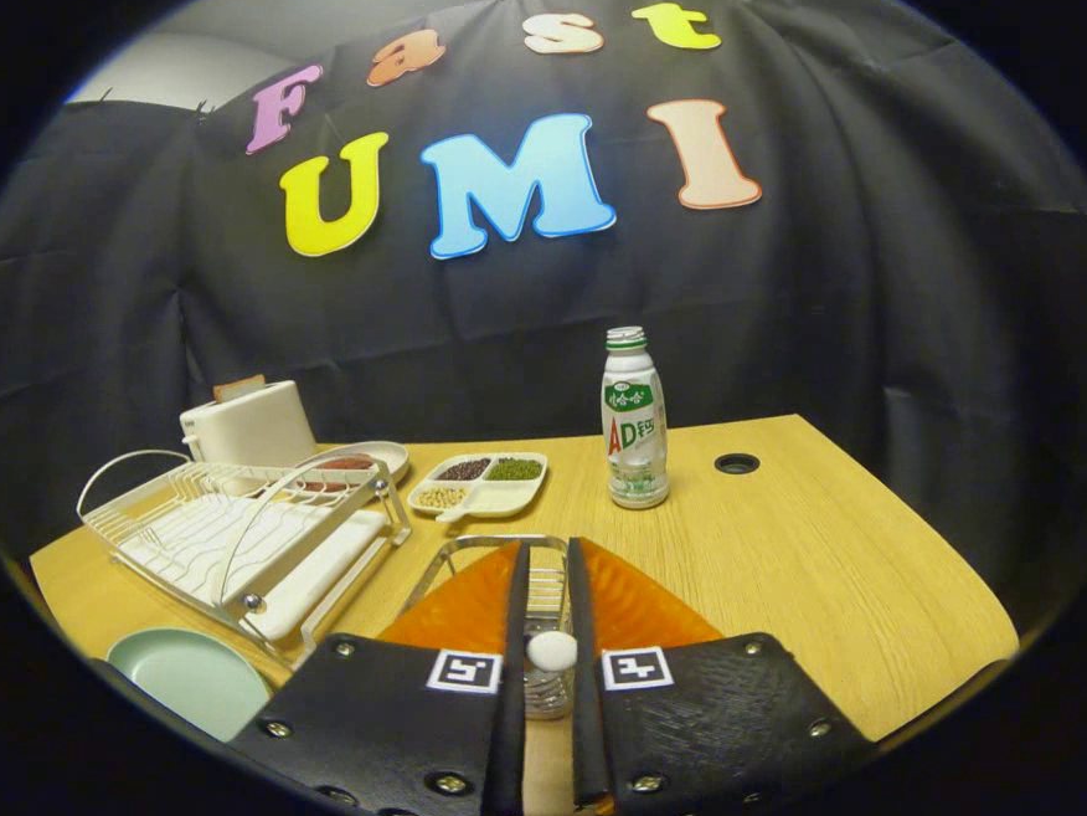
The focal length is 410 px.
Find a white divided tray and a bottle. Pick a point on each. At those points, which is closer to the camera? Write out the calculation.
White divided tray: at (496, 496), depth ≈ 42.7 cm
Bottle: at (634, 396), depth ≈ 35.3 cm
Depths: 35.3 < 42.7
Closer: bottle
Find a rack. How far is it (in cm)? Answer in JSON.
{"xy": [253, 539], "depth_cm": 32.4}
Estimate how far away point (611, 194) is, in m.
0.64
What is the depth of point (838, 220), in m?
0.56
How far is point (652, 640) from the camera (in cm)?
7.5
